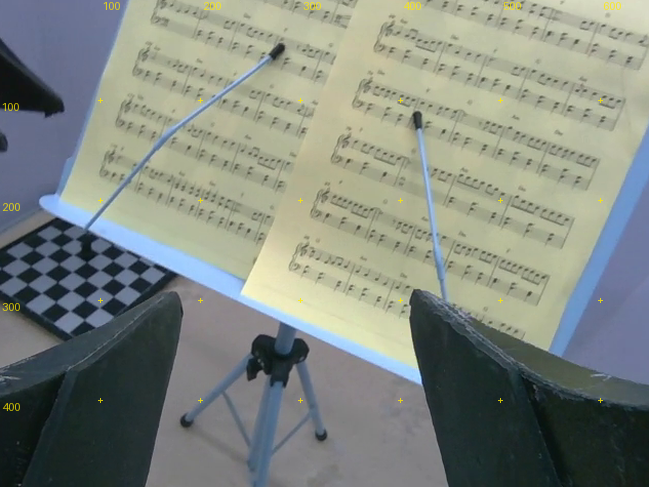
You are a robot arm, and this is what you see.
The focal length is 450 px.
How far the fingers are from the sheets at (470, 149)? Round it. 21 cm
